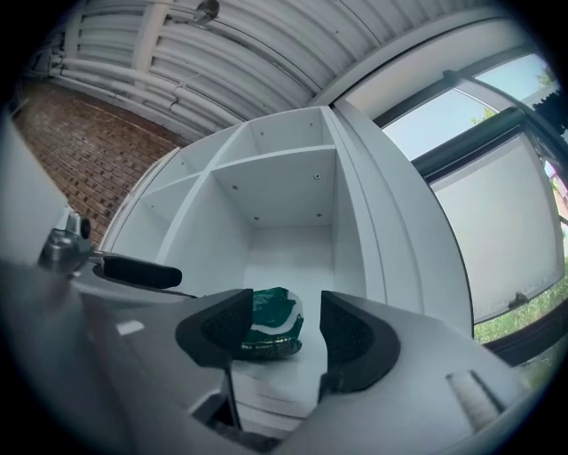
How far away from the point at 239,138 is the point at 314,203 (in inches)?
11.87

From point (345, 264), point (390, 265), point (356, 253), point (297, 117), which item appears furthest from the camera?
point (297, 117)

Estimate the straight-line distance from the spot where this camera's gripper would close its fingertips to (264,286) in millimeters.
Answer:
261

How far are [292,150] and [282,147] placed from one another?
0.32 meters

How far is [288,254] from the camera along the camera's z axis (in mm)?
367

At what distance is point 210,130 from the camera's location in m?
0.93

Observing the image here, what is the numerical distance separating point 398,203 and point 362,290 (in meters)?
0.31

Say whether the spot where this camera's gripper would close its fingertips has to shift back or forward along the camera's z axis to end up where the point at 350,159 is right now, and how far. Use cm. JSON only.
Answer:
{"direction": "forward", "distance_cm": 6.4}

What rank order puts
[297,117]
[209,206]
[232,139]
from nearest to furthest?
[209,206]
[232,139]
[297,117]

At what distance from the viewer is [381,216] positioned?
4.78 inches

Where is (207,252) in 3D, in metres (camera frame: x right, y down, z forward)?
(-0.155, 0.055, 0.241)

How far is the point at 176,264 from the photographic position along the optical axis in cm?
17.3

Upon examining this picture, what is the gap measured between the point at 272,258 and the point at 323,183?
0.24 m

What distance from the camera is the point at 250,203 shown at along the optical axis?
0.34 metres

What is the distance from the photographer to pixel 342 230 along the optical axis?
20.8 cm

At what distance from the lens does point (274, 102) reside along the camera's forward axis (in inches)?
40.88

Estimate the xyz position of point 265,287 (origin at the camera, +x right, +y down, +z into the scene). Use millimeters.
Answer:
(-52, 166, 334)

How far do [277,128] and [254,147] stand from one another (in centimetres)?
10.9

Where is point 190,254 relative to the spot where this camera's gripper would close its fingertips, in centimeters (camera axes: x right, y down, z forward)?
(-15.8, -0.1, 9.5)

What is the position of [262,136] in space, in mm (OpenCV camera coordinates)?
(-88, -334, 449)

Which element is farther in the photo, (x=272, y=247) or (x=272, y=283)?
(x=272, y=247)

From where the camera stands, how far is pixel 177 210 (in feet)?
1.30

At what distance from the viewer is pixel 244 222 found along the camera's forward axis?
1.269ft

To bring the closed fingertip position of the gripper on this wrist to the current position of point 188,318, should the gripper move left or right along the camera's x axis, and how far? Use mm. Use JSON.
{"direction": "left", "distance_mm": 33}

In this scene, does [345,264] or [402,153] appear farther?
[402,153]

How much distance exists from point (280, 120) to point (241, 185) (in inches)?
12.10

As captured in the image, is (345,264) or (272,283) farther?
(272,283)
